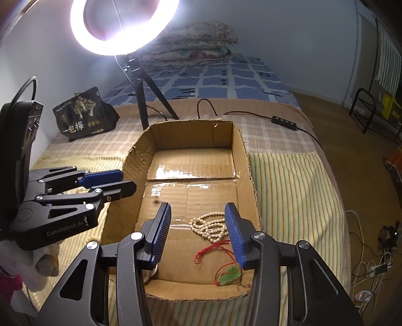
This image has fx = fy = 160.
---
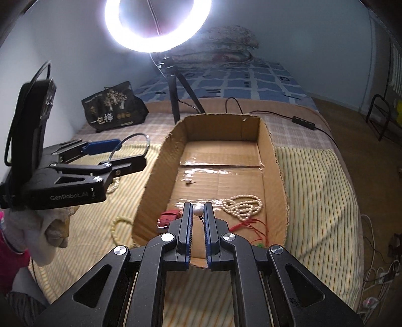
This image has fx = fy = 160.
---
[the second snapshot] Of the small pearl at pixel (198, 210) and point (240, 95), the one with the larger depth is point (240, 95).
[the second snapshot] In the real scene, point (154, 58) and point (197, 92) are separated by thirty-three centimetres, point to point.
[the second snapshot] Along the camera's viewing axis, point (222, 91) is fifty-eight centimetres out.
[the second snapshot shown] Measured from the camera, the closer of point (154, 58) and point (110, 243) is point (110, 243).
